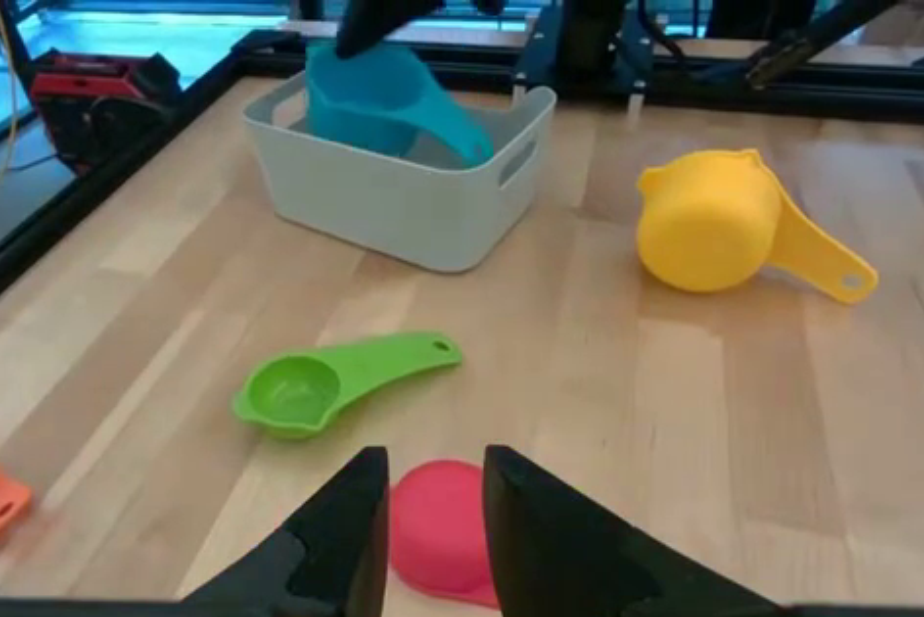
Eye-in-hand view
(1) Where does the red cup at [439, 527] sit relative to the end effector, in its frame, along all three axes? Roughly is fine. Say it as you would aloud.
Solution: Right by seventeen millimetres; down by one hundred five millimetres; forward by one hundred thirty-three millimetres.
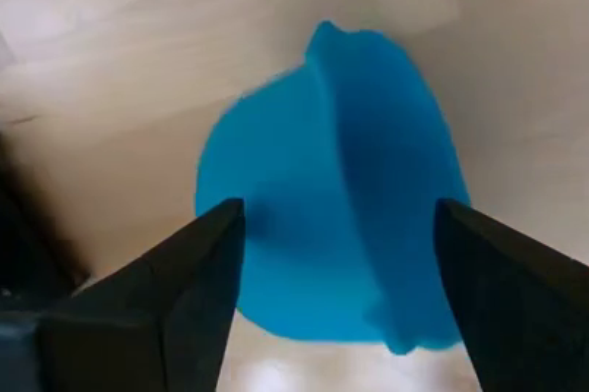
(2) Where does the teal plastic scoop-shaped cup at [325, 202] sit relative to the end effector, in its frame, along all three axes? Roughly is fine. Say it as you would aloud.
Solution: Left by three millimetres; up by three millimetres; forward by one millimetre.
